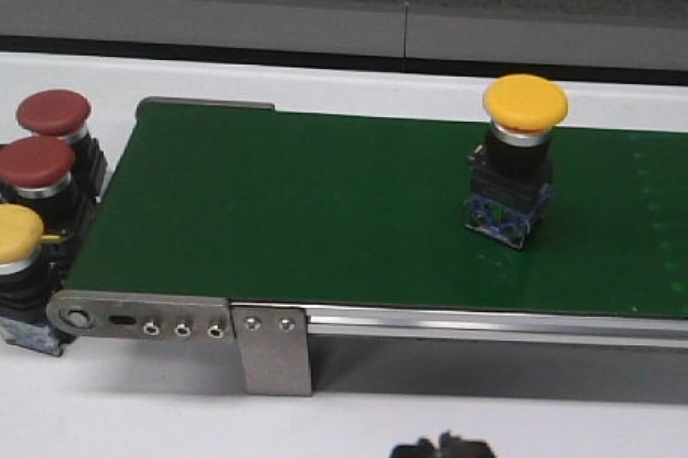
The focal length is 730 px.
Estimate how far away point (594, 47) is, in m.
0.595
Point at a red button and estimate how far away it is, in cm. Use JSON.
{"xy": [35, 161], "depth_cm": 38.2}
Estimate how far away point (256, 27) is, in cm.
58.0
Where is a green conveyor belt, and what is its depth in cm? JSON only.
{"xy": [245, 204], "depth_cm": 38.1}
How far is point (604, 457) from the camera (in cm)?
37.9
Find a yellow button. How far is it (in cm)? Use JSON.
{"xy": [522, 101], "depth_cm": 32.6}
